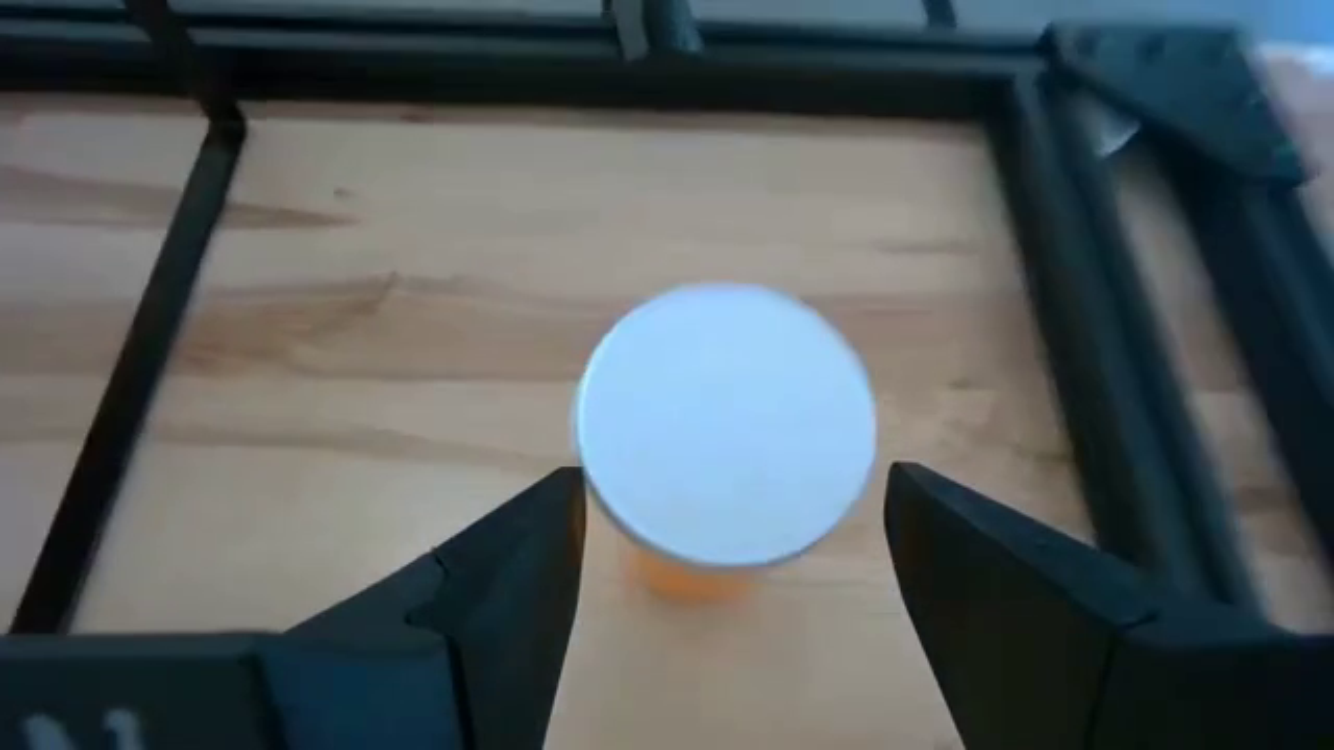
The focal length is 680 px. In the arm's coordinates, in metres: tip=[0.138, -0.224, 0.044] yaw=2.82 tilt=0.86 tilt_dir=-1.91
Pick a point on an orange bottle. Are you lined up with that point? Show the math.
Orange bottle: at (724, 446)
Going straight down, the gripper lands at: (742, 493)
Error right in the image ≈ -0.003 m
Error up in the image ≈ 0.006 m
Image right, in the arm's axes = (cos(yaw), sin(yaw)) = (cos(2.82), sin(2.82)) = (-0.949, 0.316)
Image up, in the arm's axes = (-sin(yaw), cos(yaw)) = (-0.316, -0.949)
Move = error right × image right + error up × image up = -0.003 × (-0.949, 0.316) + 0.006 × (-0.316, -0.949) = (0.001, -0.007) m
Target = tip + move = (0.138, -0.224) + (0.001, -0.007) = (0.139, -0.231) m
Distance to move = √(0.001² + (-0.007)²) = 0.007 m
Lined up (within 0.02 m)? 0.007 < 0.02, so yes
